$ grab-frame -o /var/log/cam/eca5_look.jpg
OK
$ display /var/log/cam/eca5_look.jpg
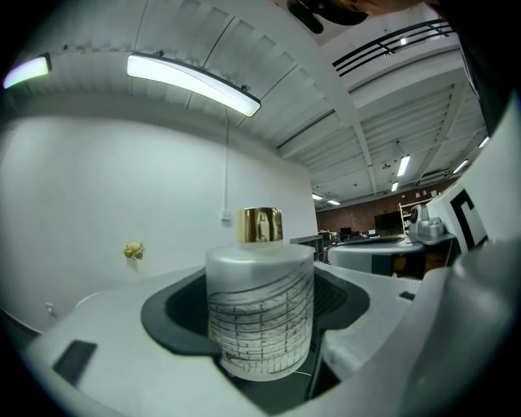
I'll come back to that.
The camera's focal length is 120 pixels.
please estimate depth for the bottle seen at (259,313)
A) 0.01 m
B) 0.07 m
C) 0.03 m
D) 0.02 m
B
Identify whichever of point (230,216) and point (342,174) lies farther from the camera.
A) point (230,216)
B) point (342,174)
B
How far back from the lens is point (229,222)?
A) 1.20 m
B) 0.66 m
A
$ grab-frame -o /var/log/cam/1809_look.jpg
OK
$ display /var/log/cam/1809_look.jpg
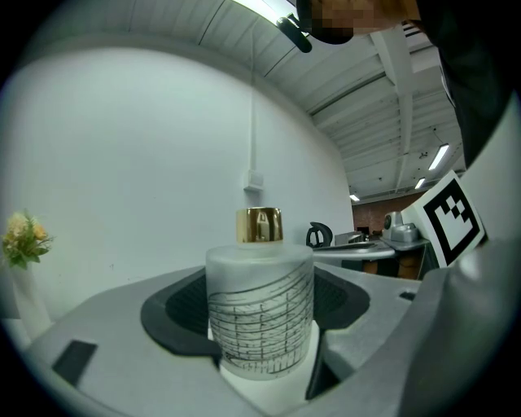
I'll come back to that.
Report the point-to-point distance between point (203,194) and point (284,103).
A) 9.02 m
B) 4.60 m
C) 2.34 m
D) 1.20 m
D
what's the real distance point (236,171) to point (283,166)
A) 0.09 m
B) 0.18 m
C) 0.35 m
C
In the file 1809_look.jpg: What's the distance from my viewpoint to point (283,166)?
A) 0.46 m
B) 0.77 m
B
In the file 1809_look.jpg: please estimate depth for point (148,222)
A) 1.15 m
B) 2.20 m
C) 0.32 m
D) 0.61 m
C
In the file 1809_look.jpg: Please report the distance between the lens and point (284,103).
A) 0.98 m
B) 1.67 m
A
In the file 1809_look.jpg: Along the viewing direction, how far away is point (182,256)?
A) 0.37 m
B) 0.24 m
A
